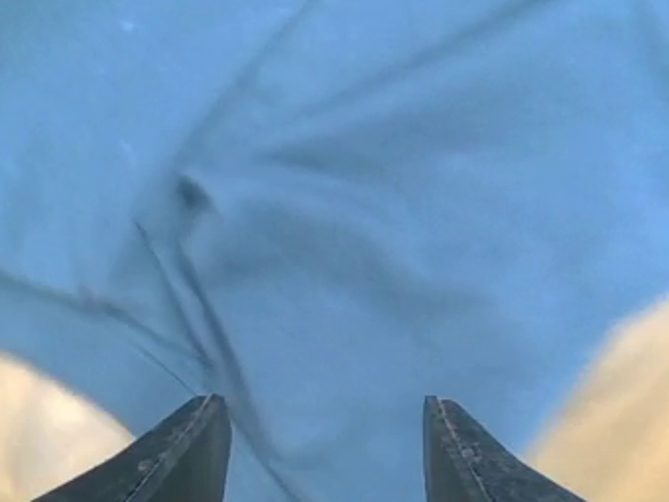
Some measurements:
How far does the camera sit from the cloth at (368, 103)? [centimeters] Round it. Say it as you would aloud. -> Twenty-seven centimetres
What's the camera's distance to the surface at (67, 158)? [centimeters] Round it. Say it as you would aloud. -> Twenty-six centimetres
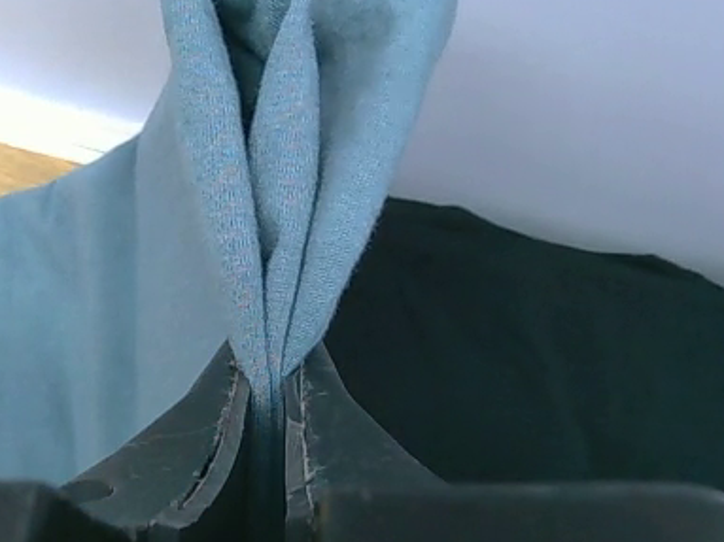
How far does the camera sit from the black shirt at (547, 337)? [centimeters] Round it. Say it as you would aloud. -> Thirty-seven centimetres
What's the camera's distance to the surface at (518, 6)? [centimeters] Round it. Say it as you would aloud. -> Twenty-three centimetres
